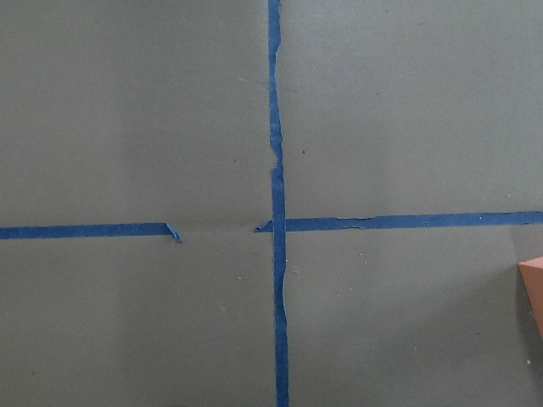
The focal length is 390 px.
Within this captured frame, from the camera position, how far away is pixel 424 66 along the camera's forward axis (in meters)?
0.307

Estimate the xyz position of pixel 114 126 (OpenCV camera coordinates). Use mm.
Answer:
(-128, -61, 316)

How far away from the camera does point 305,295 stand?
30.6 cm

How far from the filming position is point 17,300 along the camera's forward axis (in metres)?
0.316

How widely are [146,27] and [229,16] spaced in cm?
6.8

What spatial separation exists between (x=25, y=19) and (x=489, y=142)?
15.26 inches

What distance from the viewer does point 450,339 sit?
0.985 ft

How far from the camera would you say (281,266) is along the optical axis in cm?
30.7

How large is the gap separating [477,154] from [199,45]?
235 mm

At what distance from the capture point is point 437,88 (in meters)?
0.306

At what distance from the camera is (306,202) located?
30.8 cm

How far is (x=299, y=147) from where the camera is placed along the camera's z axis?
30.9cm

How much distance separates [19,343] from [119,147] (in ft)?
0.585

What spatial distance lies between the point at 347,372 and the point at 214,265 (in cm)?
13.2

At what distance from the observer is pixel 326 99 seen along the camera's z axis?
0.310m

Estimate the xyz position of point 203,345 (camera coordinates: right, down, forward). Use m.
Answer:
(-0.055, 0.113, 0.308)

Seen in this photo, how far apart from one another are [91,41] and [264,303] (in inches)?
10.00

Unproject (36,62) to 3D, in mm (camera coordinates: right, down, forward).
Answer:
(-193, -115, 321)
